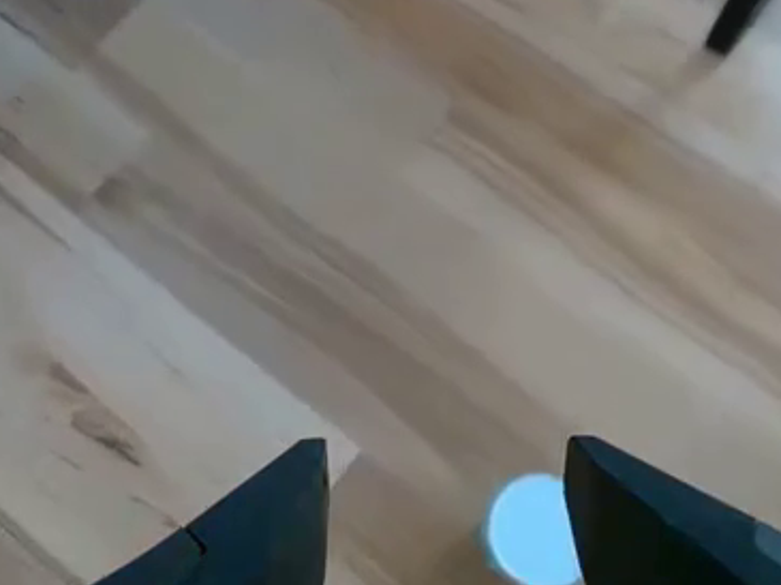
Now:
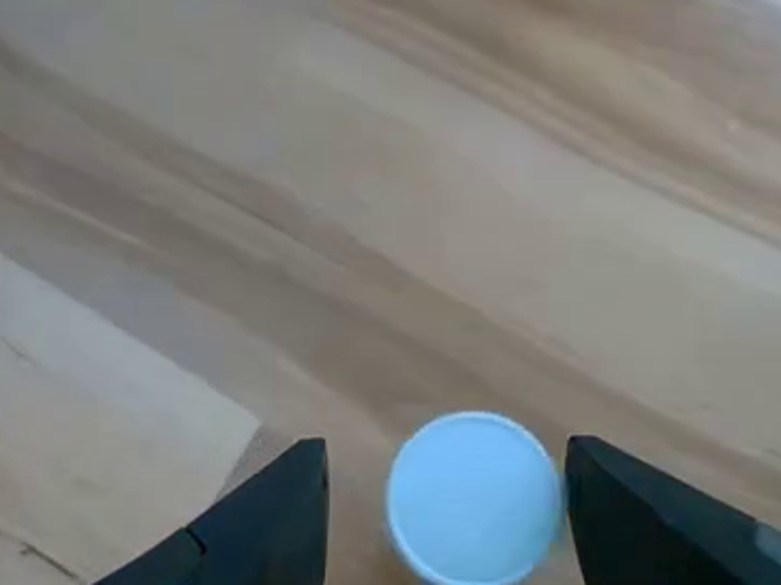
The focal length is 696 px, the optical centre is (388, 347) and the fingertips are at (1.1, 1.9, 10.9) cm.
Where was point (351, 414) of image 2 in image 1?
[428, 454]
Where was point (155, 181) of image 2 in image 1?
[291, 251]
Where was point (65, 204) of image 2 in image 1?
[219, 258]
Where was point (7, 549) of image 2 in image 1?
[153, 519]
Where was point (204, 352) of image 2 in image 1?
[320, 391]
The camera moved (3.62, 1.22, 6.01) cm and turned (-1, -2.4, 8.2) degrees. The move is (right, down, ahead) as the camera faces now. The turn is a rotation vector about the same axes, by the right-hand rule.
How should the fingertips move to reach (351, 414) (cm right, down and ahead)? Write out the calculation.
Same point in image 1: (428, 454)
Lens distortion: small
Corrected for the turn = (428, 454) rotated by (1, 2.4, -8.2) degrees = (471, 433)
Parallax in x = 471 − 351 = 120 px
Pixels from centre = 471 − 388 = 83 px
Depth = (focal length × move right − pixels from centre × move ahead) ÷ parallax = (696 × 3.62 − 83 × 6.01) ÷ 120 = (2519.52 − 498.83) ÷ 120 = 2020.69 ÷ 120 = 16.8 cm
Right of the camera = (x − centre x) × depth ÷ focal length = (351 − 388) × 16.8 ÷ 696 = -0.9 cm
Down from the camera = (y − centre y) × depth ÷ focal length = (414 − 347) × 16.8 ÷ 696 = 1.6 cm
Offset = (right, down, depth) − fingertips = (-0.9, 1.6, 16.8) − (1.1, 1.9, 10.9) = (-2.0, -0.3, 5.9) cm
Between the fingers? no
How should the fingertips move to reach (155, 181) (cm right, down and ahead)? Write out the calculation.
Same point in image 1: (291, 251)
Lens distortion: small
Corrected for the turn = (291, 251) rotated by (1, 2.4, -8.2) degrees = (307, 252)
Parallax in x = 307 − 155 = 152 px
Pixels from centre = 307 − 388 = -81 px
Depth = (focal length × move right − pixels from centre × move ahead) ÷ parallax = (696 × 3.62 − (-81) × 6.01) ÷ 152 = (2519.52 − (-486.81)) ÷ 152 = 3006.33 ÷ 152 = 19.8 cm
Right of the camera = (x − centre x) × depth ÷ focal length = (155 − 388) × 19.8 ÷ 696 = -6.6 cm
Down from the camera = (y − centre y) × depth ÷ focal length = (181 − 347) × 19.8 ÷ 696 = -4.7 cm
Offset = (right, down, depth) − fingertips = (-6.6, -4.7, 19.8) − (1.1, 1.9, 10.9) = (-7.7, -6.6, 8.9) cm
Between the fingers? no
